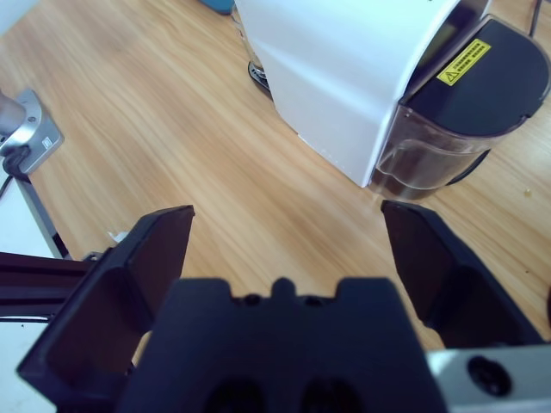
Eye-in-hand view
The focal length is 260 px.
Tell me the distance from the camera to the spot at (418,162). Give it in cm.
~21.8 centimeters
Tell me the distance from the camera to the spot at (235,264). Give it in cm.
~34.7 centimeters
Tell me the distance from the camera to the spot at (171,169). Give it in cm.
~40.2 centimeters
Tell me the distance from the camera to the spot at (15,219). Give it in cm.
~43.9 centimeters
Tell me the distance from the camera to the spot at (208,43). Give it in cm.
~45.3 centimeters
Tell me the distance from the camera to the spot at (54,83). Give it in cm.
~50.5 centimeters
camera to the spot at (100,56) distance pls
Give it in cm.
~49.8 centimeters
Could you work out the distance between the spot at (171,169) and the spot at (15,219)? Give it in cm.
~31.0 centimeters
